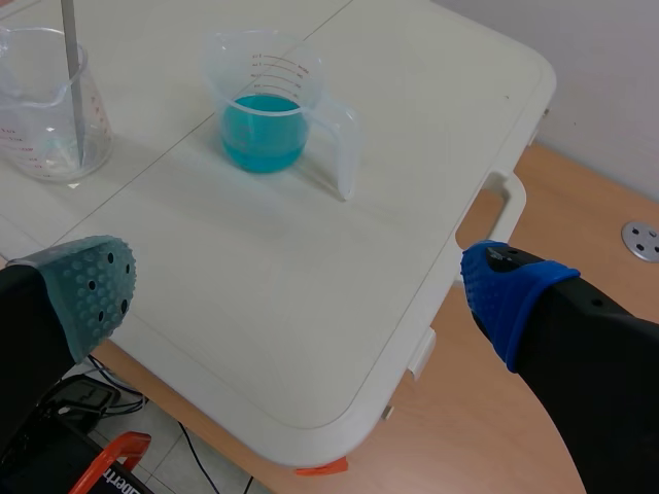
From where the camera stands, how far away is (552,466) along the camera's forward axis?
0.475 metres

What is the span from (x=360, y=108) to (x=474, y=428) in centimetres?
39.9

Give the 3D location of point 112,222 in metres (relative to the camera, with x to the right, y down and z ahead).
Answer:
(-0.183, -0.018, 0.328)

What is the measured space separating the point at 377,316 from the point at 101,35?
0.415 metres

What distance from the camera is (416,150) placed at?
1.349 ft

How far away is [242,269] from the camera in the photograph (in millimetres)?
325

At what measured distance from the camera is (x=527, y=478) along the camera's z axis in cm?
46.3

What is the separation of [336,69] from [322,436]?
375mm

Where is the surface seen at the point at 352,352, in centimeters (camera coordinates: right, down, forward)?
(1.3, 8.2, 30.5)

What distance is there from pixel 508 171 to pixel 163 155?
13.35 inches

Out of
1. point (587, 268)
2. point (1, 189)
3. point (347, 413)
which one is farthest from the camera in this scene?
point (587, 268)

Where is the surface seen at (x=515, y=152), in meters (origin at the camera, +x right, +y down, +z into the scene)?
(0.193, -0.099, 0.431)

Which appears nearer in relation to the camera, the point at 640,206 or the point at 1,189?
the point at 1,189

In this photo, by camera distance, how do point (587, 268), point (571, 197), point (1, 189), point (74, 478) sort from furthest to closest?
point (571, 197), point (587, 268), point (74, 478), point (1, 189)

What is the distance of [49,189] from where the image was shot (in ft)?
1.095

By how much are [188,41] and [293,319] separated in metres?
0.338

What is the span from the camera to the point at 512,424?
492 mm

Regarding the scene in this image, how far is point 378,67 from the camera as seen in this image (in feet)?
1.522

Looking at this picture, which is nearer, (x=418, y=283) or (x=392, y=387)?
(x=392, y=387)

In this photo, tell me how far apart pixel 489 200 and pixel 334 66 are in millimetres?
228

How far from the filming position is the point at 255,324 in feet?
1.001

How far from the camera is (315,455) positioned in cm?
26.7

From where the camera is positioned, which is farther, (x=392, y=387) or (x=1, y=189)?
(x=1, y=189)
